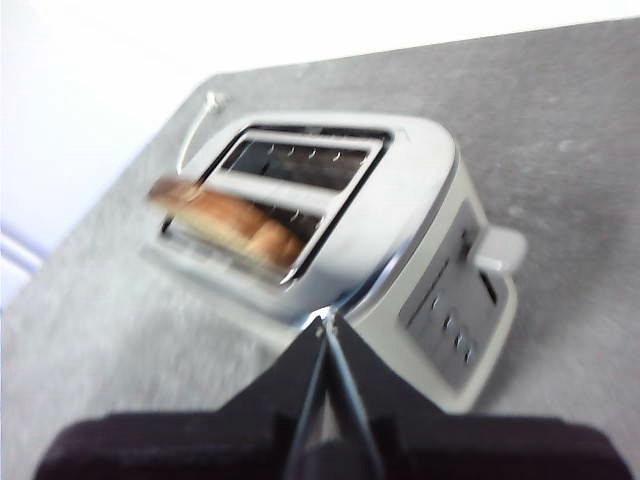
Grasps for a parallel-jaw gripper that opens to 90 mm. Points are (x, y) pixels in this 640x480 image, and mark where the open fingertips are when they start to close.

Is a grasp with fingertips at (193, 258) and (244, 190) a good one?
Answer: Yes

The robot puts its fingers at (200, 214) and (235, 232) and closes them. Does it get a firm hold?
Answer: No

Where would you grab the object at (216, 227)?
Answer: [[195, 253], [237, 194]]

